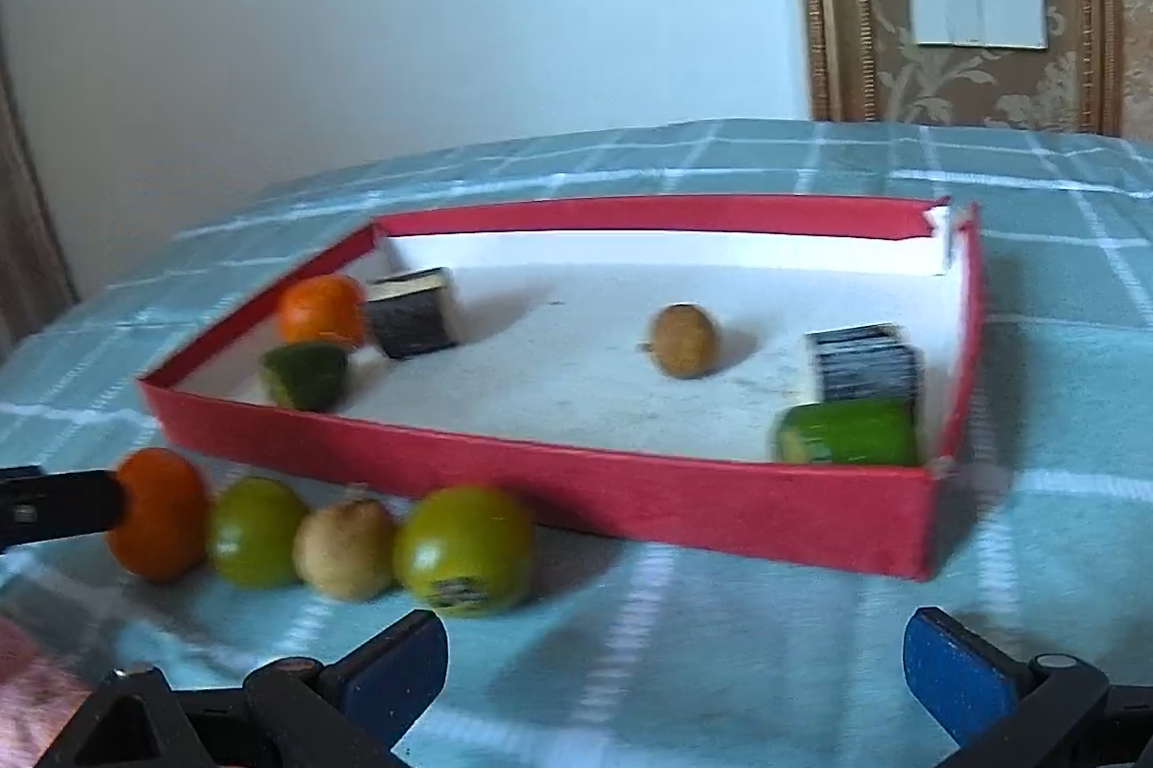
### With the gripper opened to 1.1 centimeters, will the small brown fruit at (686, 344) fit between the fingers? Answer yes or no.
no

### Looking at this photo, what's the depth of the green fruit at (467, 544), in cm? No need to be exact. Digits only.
17

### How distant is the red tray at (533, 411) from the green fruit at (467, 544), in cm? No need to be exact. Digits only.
10

